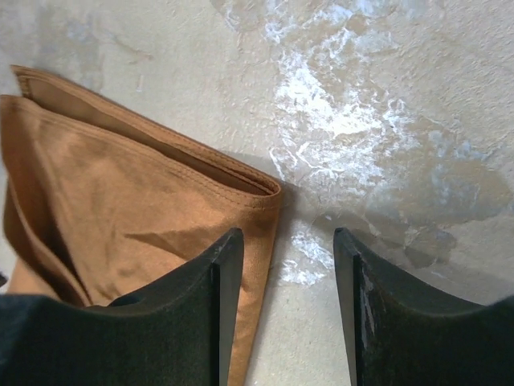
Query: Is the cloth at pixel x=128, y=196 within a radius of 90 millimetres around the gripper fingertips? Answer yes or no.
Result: No
